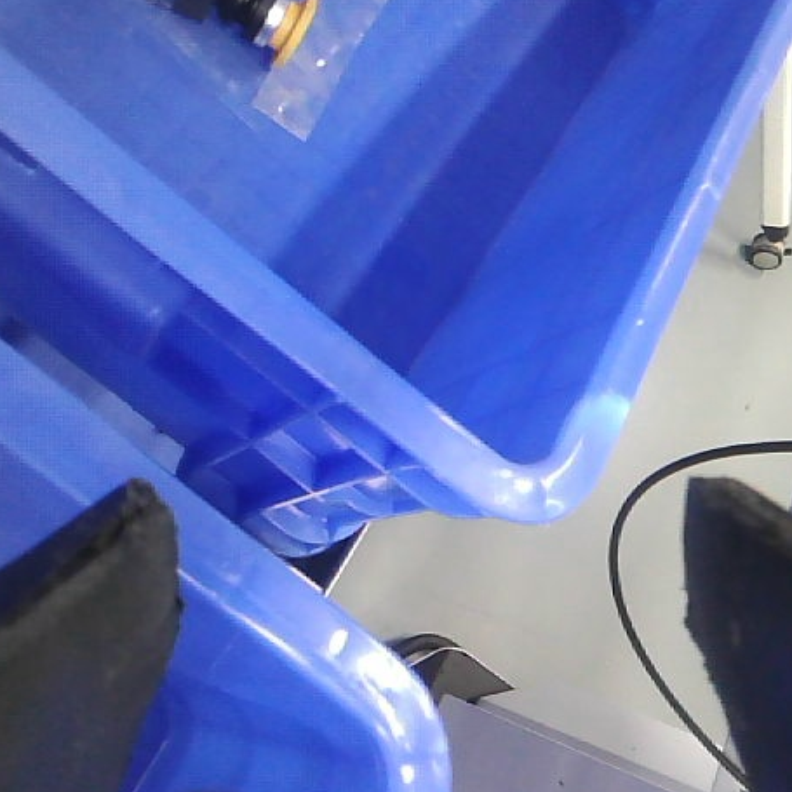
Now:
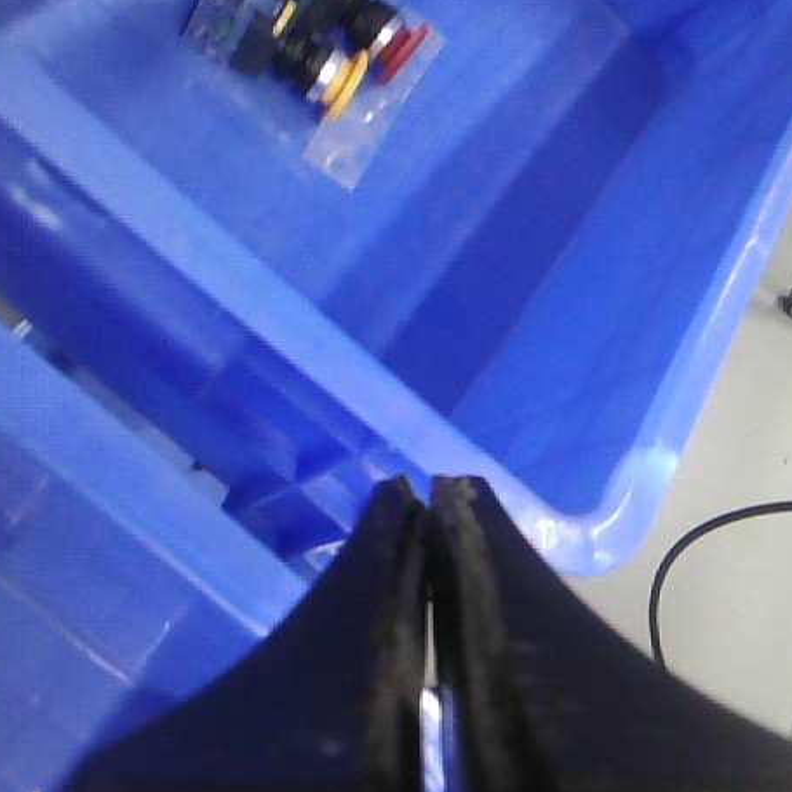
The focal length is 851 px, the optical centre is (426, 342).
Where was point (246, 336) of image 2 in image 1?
[187, 290]
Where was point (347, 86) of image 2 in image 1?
[295, 30]
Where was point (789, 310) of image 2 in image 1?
[750, 259]
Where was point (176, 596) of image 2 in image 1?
hidden
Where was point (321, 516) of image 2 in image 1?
[277, 473]
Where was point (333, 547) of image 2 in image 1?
[291, 504]
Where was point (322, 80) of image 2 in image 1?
[270, 24]
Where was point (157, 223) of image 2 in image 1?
[88, 174]
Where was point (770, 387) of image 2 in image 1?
[731, 333]
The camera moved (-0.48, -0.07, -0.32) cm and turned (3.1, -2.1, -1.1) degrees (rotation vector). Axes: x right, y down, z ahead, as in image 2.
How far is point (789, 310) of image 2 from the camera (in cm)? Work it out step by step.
Match in image 1: (750, 259)
Lens distortion: small
With the camera's turn undone = (750, 259) rotated by (-3.1, 2.1, 1.1) degrees = (786, 311)
Parallax in x = 786 − 789 = -3 px, too small to triangulate
Depth ≈ 164.6 cm
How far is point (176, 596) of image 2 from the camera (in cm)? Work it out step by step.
Match in image 1: hidden, so can't triangulate
Depth ≈ 18.6 cm
